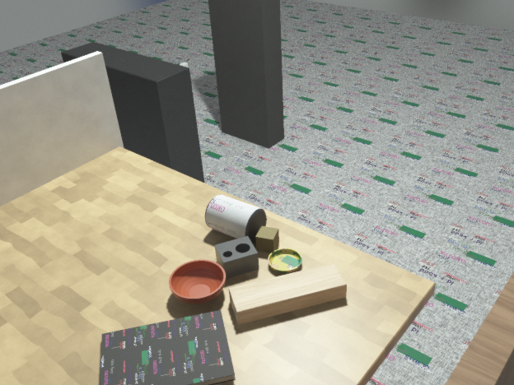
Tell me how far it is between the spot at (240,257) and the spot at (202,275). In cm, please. 8.0 centimeters.
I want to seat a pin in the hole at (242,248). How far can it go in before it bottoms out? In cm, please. 1.7 centimeters.
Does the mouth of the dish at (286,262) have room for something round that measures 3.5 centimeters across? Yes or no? Yes.
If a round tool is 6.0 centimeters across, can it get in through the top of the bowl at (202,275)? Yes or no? Yes.
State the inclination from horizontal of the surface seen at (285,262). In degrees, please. 0 deg.
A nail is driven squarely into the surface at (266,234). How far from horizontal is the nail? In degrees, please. 89 deg.
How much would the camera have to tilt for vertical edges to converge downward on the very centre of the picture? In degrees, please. 56 deg.
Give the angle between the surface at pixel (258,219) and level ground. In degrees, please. 89 deg.
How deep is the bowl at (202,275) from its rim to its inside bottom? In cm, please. 3.3 centimeters.
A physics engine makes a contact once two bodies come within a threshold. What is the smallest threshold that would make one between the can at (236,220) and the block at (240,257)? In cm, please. 0.5 centimeters.
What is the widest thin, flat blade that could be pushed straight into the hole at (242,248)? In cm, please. 2.8 centimeters.
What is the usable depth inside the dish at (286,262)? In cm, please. 0.9 centimeters.
